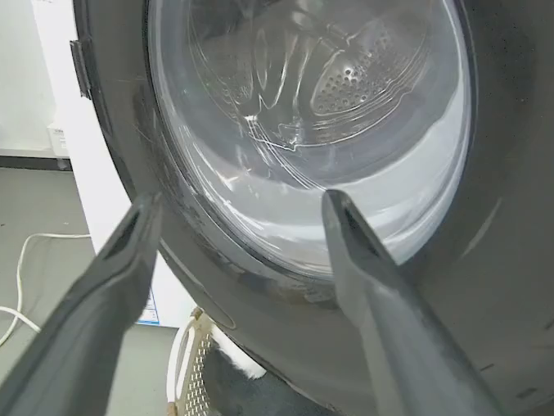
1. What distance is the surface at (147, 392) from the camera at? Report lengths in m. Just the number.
0.612
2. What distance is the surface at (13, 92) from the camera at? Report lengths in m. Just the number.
1.062
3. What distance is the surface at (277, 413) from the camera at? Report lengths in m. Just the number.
0.485
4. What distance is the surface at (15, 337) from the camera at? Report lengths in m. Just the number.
0.689
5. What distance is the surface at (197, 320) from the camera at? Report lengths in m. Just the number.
0.535
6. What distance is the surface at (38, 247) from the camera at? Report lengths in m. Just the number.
0.892
